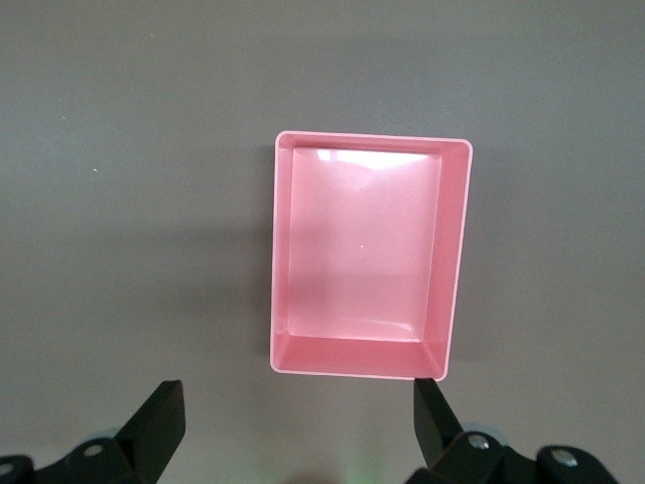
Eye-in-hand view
[request] Is the pink bin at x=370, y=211 within a radius of 30 centimeters around the gripper fingertips? Answer yes or no.
[reply] no
